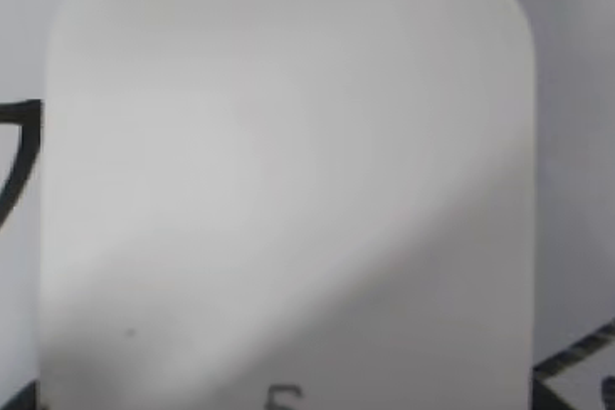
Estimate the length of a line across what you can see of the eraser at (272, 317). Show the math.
Actual size: about 6.0 cm
Edges: (41, 317), (531, 317)
Size in the image = 531 - 41 = 490 px
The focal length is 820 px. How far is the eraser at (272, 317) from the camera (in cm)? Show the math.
Depth = focal length * actual size / size in the image = 820 * 6.0 / 490 = 10.0 cm
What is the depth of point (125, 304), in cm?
10.1
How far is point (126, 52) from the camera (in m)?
0.10
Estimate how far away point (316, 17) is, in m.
0.10
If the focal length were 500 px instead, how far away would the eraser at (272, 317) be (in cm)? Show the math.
Depth = focal length * actual size / size in the image = 500 * 6.0 / 490 = 6.1 cm
